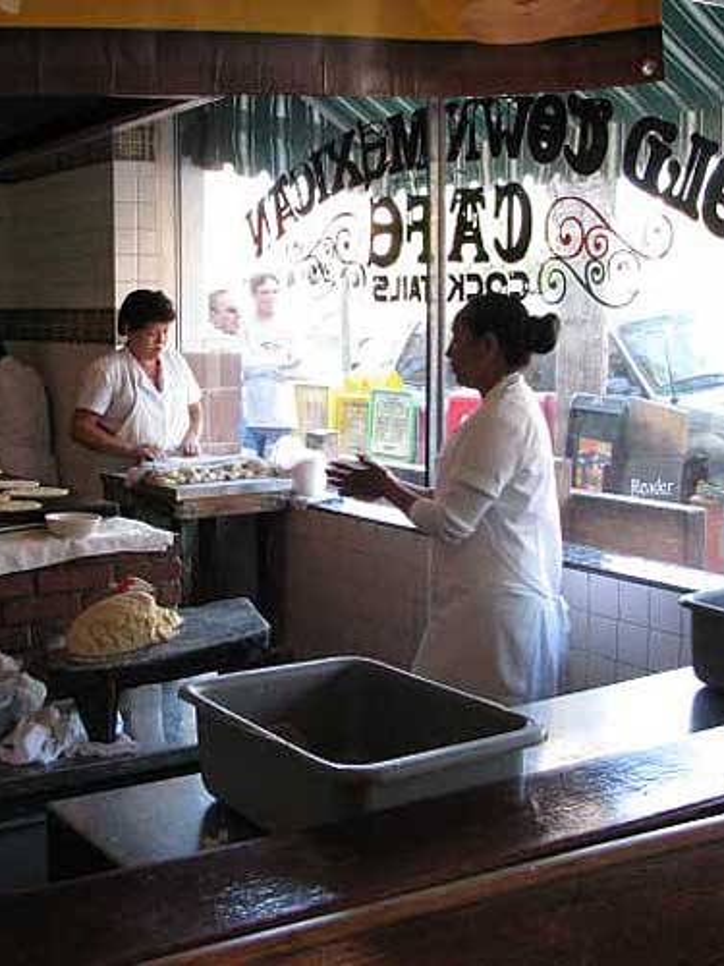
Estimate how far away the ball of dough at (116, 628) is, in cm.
310.2
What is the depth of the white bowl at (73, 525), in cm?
443.4
